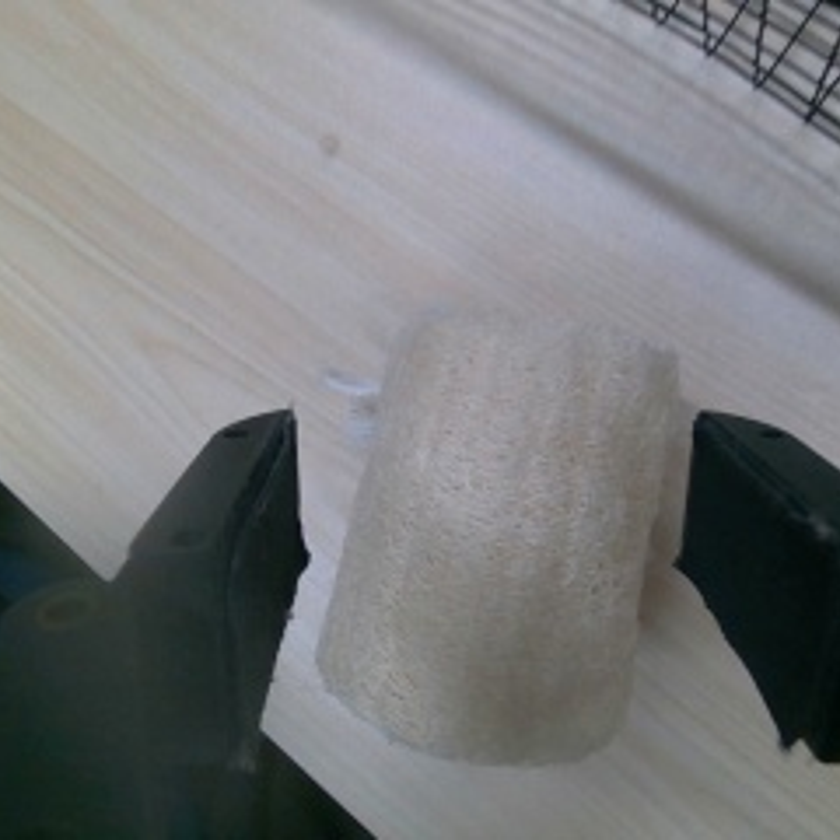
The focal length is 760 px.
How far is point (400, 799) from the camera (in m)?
0.208
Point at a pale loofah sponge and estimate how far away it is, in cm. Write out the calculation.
Location: (481, 628)
Edges: (458, 758), (538, 324)
Size in pixels = √((538 - 458)² + (758 - 324)²) = 441 px
Real size ≈ 7.8 cm
Depth = focal length · real size / size in pixels = 760 · 7.8 / 441 = 13.4 cm
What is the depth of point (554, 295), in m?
0.187
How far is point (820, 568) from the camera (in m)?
0.073
